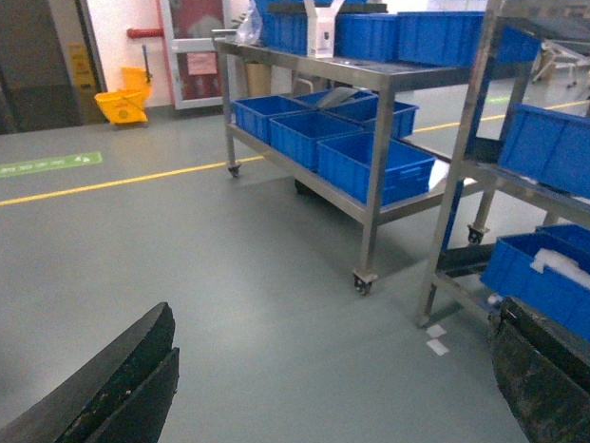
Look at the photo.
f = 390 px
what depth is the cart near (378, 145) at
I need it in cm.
130.4

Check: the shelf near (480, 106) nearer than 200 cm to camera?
yes

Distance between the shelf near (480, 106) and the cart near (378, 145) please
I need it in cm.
34.4

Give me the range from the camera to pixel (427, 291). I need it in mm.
1367

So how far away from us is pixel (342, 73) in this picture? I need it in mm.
1399

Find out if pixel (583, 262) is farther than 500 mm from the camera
yes

